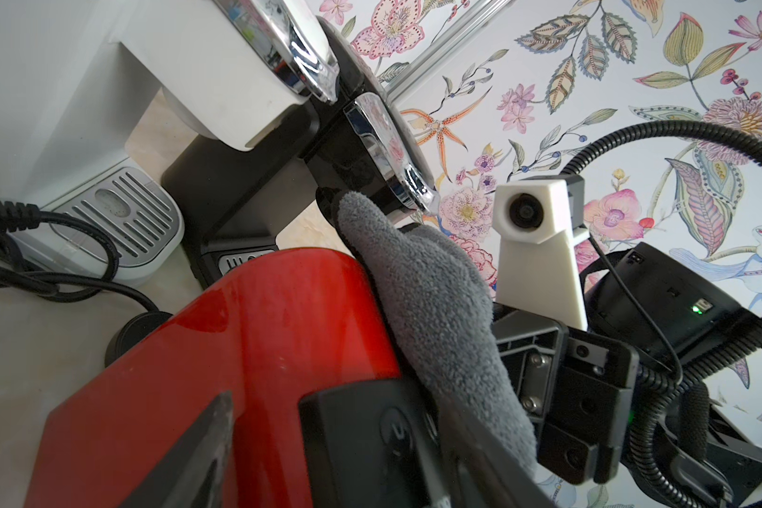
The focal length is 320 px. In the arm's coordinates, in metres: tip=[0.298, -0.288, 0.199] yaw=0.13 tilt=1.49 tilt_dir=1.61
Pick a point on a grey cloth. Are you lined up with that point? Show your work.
Grey cloth: at (431, 286)
Spot straight below the gripper: (338, 412)
Error right in the image ≈ 0.008 m
Error up in the image ≈ 0.032 m
Image right, in the arm's axes = (cos(yaw), sin(yaw)) = (cos(0.13), sin(0.13)) = (0.992, 0.130)
Image up, in the arm's axes = (-sin(yaw), cos(yaw)) = (-0.130, 0.992)
Move = error right × image right + error up × image up = 0.008 × (0.992, 0.130) + 0.032 × (-0.130, 0.992) = (0.004, 0.033) m
Target = tip + move = (0.298, -0.288) + (0.004, 0.033) = (0.302, -0.255) m
Length of the move = √(0.004² + 0.033²) = 0.033 m
Lined up (within 0.02 m)? 0.033 ≥ 0.02, so no
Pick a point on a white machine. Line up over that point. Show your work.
White machine: at (36, 51)
Spot straight below the gripper: (338, 412)
Error right in the image ≈ -0.158 m
Error up in the image ≈ 0.127 m
Image right, in the arm's axes = (cos(yaw), sin(yaw)) = (cos(0.13), sin(0.13)) = (0.992, 0.130)
Image up, in the arm's axes = (-sin(yaw), cos(yaw)) = (-0.130, 0.992)
Move = error right × image right + error up × image up = -0.158 × (0.992, 0.130) + 0.127 × (-0.130, 0.992) = (-0.173, 0.105) m
Target = tip + move = (0.298, -0.288) + (-0.173, 0.105) = (0.125, -0.183) m
Length of the move = √((-0.173)² + 0.105²) = 0.202 m
Lined up before the move (within 0.02 m)? 0.202 ≥ 0.02, so no
